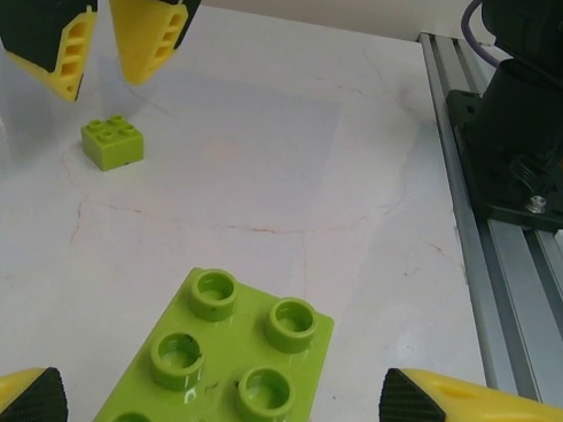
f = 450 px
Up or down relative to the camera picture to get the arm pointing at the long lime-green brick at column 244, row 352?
Up
